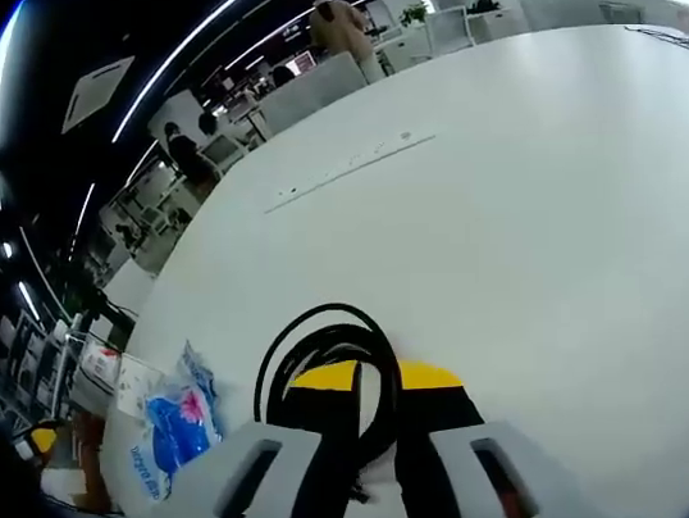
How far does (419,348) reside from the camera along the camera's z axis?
0.523 feet

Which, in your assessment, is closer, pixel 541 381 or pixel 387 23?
pixel 541 381

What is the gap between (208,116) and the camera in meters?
2.15

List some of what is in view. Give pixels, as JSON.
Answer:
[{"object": "cable", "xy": [325, 357]}]

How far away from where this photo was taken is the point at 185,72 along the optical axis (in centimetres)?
363.1

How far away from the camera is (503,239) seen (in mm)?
172

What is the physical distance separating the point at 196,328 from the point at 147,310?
1.056 ft

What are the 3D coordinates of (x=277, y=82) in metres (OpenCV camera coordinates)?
(-0.700, -1.706, 2.197)

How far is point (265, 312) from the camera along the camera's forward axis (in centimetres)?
26.6

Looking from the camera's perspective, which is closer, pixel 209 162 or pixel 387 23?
pixel 209 162

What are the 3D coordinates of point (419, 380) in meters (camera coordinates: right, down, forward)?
(0.027, 0.045, 0.090)

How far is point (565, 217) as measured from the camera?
149mm

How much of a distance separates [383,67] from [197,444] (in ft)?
9.92

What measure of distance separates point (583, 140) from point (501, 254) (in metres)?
0.18

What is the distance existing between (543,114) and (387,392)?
346mm

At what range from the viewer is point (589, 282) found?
114mm

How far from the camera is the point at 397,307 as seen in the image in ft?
0.62

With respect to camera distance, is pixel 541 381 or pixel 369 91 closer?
pixel 541 381
